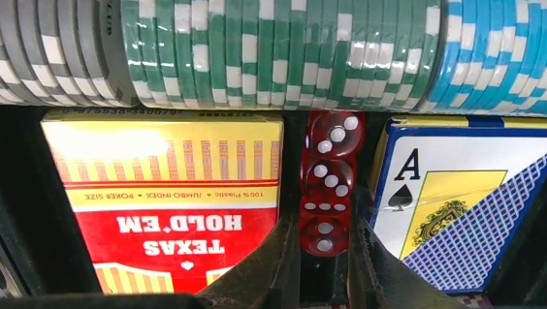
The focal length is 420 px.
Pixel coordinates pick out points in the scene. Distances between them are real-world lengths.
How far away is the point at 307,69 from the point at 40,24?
5.3 cm

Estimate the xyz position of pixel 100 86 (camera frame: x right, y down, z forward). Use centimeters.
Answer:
(-3.6, -1.4, 9.5)

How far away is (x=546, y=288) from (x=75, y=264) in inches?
7.23

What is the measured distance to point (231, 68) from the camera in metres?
0.093

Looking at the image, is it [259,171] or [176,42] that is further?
[259,171]

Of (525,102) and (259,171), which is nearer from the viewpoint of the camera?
(525,102)

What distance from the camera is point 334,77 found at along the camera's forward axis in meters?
0.095

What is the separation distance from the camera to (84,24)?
8.7 cm

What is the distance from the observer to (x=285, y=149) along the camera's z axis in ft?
0.442

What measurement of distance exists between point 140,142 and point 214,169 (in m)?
0.023

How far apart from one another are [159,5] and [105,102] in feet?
0.093

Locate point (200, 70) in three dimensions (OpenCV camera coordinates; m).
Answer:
(-0.015, -0.018, 0.092)

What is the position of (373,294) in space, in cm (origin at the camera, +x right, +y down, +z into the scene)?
(1.8, 2.6, 7.5)

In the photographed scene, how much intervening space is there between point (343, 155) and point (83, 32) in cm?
7.7

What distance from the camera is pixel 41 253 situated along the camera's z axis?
0.447 feet

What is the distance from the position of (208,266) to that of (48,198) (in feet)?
0.187

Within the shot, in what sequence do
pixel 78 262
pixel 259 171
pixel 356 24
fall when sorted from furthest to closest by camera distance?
pixel 78 262 → pixel 259 171 → pixel 356 24

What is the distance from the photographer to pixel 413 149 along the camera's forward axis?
0.433ft

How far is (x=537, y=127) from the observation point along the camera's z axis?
13.0 centimetres

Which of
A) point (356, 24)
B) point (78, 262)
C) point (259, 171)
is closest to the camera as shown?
point (356, 24)

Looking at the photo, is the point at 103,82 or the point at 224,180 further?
the point at 224,180

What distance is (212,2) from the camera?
0.087 meters

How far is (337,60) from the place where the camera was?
0.092 metres
